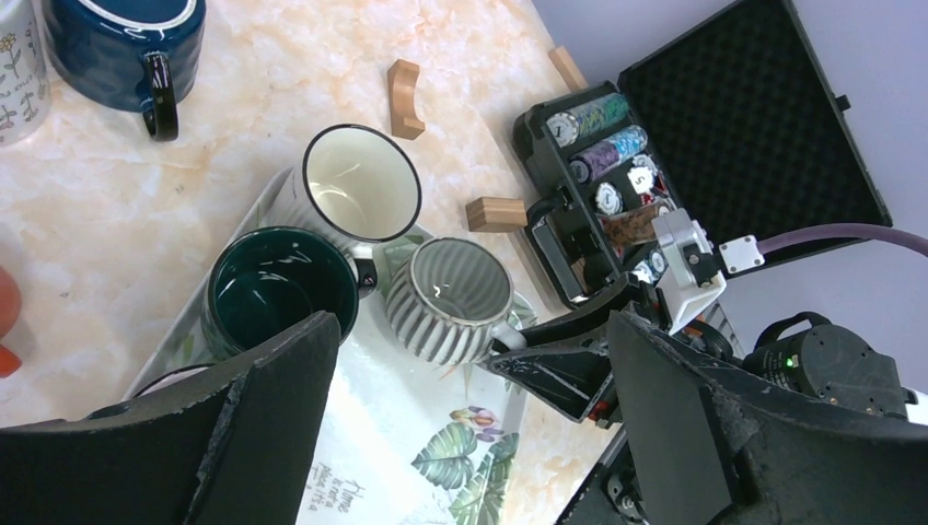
Check the distance from my fingertips to the dark blue mug at 114,38. I need it in centimeters.
29.2cm
Along the line the hand is pointing, how far ahead of the fingertips does the handle at 159,117 lie (centimeters)?
19.4cm
Identify whether the handle at 159,117 is left or right of the gripper in the image.
left
